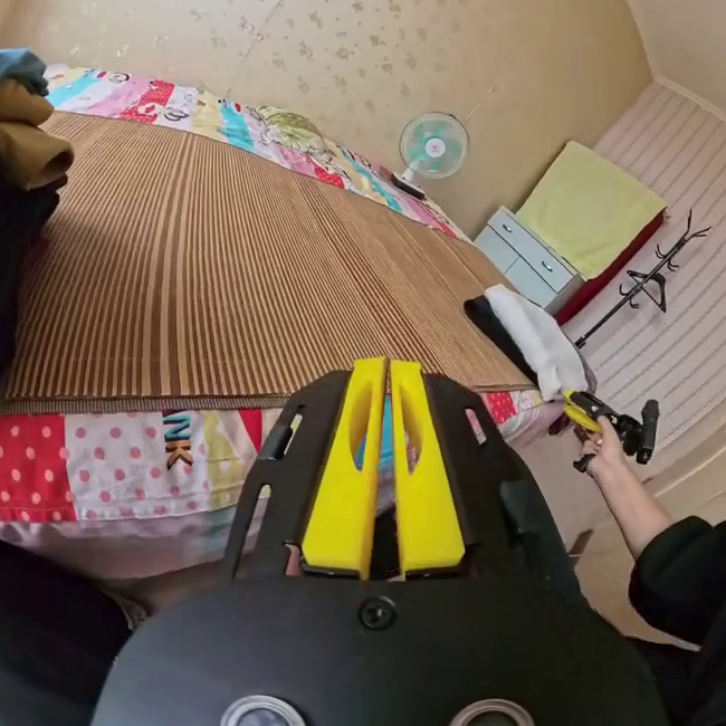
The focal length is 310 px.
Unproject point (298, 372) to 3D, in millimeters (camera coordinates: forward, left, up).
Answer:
(381, 79, -11)

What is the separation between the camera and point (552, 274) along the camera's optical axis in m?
2.151

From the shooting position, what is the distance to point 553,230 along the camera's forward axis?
2.237 meters

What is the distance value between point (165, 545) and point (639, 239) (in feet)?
10.221

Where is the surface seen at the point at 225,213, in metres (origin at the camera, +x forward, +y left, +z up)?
(0.533, 0.266, 0.281)

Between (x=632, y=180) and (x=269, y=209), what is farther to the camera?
(x=632, y=180)

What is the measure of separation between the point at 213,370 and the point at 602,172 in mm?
3050

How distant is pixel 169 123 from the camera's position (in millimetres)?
721

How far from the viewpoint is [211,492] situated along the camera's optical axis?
0.260 m

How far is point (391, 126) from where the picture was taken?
167.4cm

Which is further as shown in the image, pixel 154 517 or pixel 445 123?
pixel 445 123

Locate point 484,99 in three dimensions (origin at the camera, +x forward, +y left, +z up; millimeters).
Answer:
(1629, -795, 1845)

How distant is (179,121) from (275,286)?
89.1cm

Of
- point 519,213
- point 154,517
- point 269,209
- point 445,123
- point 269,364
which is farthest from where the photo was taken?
point 519,213

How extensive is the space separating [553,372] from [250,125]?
1.481 meters

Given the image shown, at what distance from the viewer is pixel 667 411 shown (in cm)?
185.7

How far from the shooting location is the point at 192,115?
2.826ft

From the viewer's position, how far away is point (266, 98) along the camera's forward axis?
4.317 feet

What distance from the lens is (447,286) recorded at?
0.914m

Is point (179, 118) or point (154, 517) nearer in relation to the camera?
point (154, 517)

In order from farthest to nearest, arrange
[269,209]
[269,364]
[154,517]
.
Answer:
[269,209], [269,364], [154,517]

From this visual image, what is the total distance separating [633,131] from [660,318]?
1.866 metres

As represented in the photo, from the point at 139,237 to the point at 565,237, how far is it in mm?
2823
